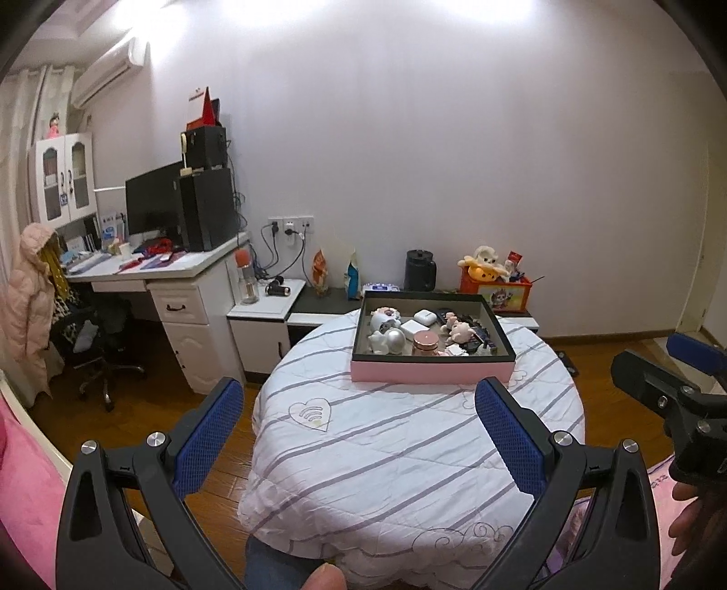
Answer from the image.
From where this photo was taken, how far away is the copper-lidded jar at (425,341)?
46.5 cm
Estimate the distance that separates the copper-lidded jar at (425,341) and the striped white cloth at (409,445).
18.3 cm
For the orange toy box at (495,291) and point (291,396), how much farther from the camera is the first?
77.8 cm
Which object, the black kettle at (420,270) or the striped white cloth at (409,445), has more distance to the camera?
The black kettle
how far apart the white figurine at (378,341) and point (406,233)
99.2 cm
